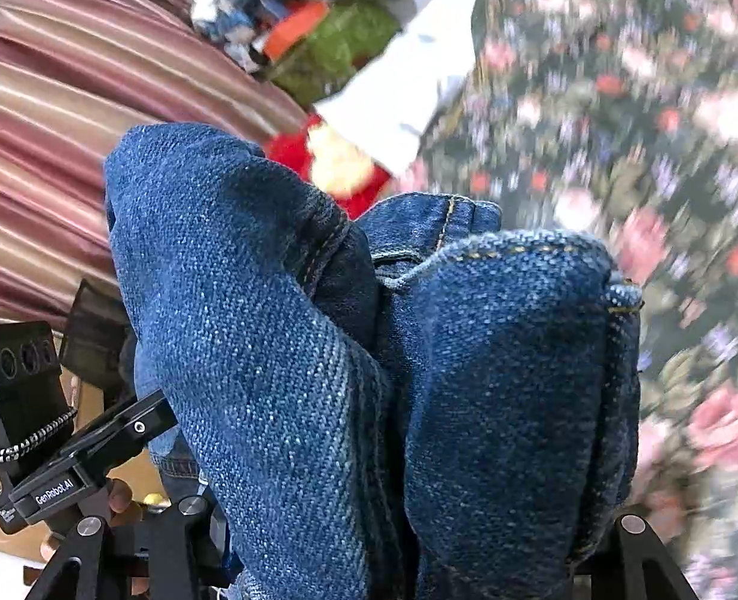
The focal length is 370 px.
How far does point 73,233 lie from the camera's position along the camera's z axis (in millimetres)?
1217

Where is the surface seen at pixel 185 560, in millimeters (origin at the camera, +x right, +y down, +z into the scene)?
(-38, 53, 54)

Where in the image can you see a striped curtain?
(26,142)

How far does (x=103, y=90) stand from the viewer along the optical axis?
1152mm

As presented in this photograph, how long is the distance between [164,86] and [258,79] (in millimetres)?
451

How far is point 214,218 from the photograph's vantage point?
6.2 cm

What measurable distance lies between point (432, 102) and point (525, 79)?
6.20 inches

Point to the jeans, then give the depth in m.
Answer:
[265,321], 0.059 m

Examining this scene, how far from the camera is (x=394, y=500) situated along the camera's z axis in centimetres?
6.3

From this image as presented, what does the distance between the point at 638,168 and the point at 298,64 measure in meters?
1.450

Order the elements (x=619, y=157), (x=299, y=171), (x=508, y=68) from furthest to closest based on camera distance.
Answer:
(x=299, y=171) > (x=508, y=68) > (x=619, y=157)

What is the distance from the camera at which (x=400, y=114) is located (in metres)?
0.499

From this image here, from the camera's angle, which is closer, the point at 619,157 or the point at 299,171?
the point at 619,157

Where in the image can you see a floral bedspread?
(684,231)

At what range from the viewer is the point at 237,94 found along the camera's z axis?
1438mm

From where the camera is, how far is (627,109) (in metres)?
0.233

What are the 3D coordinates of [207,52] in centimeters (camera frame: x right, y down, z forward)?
(-73.1, -118.3, 131.3)

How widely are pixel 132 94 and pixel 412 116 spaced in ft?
5.059

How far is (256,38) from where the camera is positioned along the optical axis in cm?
128.7

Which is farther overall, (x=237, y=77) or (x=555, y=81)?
(x=237, y=77)
